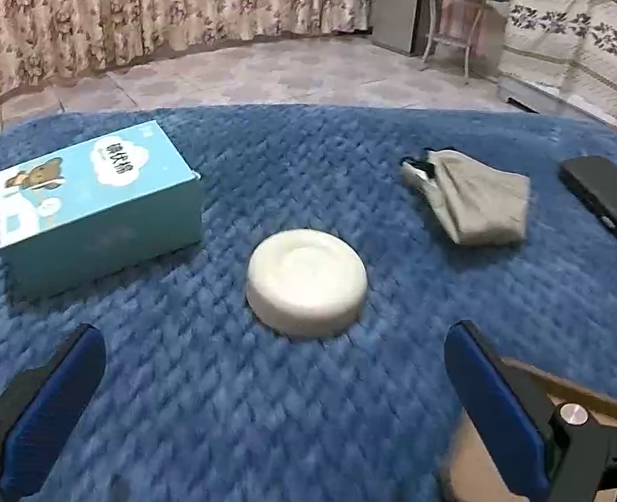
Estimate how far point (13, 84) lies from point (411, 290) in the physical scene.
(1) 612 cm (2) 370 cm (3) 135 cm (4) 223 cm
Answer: (4) 223 cm
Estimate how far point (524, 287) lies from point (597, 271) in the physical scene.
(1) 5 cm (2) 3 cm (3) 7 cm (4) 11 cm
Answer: (3) 7 cm
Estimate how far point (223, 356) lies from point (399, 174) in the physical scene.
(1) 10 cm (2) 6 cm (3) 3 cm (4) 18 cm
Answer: (4) 18 cm
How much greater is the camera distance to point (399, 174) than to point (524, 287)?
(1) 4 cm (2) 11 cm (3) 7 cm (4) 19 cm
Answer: (3) 7 cm
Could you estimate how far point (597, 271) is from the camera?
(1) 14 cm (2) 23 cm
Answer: (2) 23 cm
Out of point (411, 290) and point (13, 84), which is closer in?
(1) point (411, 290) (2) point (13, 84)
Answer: (1) point (411, 290)
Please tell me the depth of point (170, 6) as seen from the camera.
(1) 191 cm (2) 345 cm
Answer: (1) 191 cm
